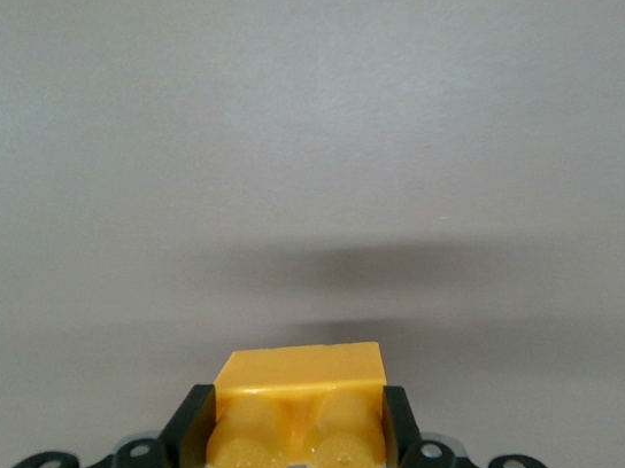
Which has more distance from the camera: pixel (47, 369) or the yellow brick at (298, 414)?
pixel (47, 369)

